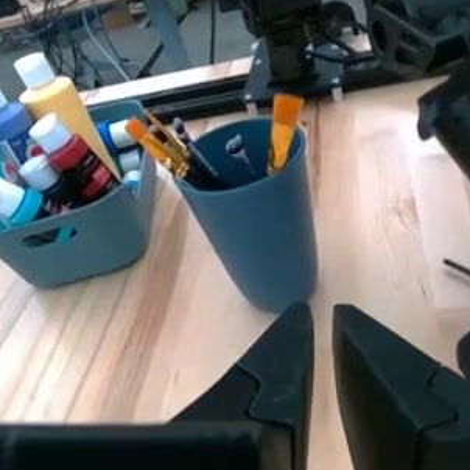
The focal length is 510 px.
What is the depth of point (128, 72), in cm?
323.5
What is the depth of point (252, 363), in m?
0.077
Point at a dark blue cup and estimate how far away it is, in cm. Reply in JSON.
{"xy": [249, 206], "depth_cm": 29.4}
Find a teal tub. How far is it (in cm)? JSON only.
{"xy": [64, 238], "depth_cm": 41.2}
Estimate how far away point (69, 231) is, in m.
0.409
